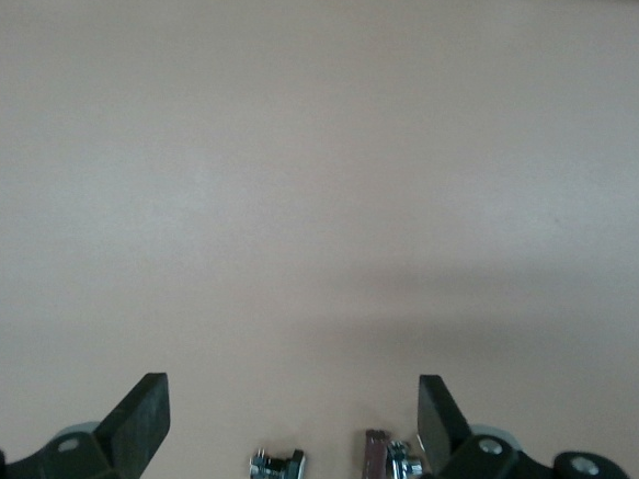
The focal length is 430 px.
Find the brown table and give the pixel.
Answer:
[317, 190]

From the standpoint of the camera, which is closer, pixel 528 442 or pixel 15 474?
pixel 15 474

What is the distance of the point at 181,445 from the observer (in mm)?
524

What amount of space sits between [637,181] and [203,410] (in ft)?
2.053

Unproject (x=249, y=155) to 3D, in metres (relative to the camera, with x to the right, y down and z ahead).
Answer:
(-0.087, -0.105, 0.526)

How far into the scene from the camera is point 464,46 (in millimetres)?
537

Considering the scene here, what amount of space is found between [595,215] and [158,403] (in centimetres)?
57.9

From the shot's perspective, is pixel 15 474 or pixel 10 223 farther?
pixel 10 223

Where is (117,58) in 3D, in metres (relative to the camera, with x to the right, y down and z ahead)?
(-0.249, -0.223, 0.520)

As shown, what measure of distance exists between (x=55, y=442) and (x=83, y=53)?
548 mm

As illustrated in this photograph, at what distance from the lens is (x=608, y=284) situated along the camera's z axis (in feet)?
1.781

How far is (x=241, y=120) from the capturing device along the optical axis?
0.526 m

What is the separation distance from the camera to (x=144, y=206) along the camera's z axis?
52.1 cm

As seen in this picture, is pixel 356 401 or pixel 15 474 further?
pixel 356 401

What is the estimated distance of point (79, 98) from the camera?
0.518 m

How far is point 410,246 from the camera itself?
0.534 metres

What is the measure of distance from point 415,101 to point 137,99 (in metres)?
0.346

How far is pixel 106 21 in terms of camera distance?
52.0 centimetres
